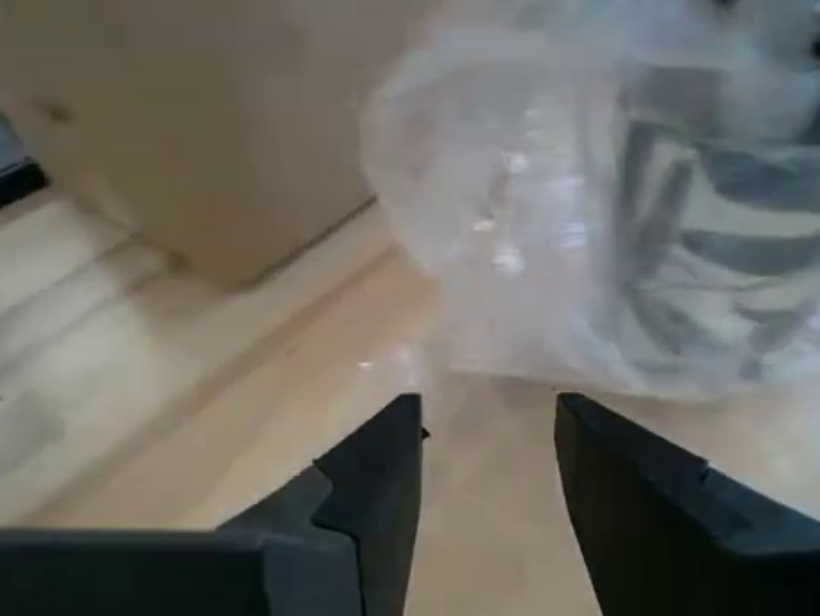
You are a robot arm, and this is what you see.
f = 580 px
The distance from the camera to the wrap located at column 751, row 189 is 0.18 m.
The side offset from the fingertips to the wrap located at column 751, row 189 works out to 0.10 m to the right.
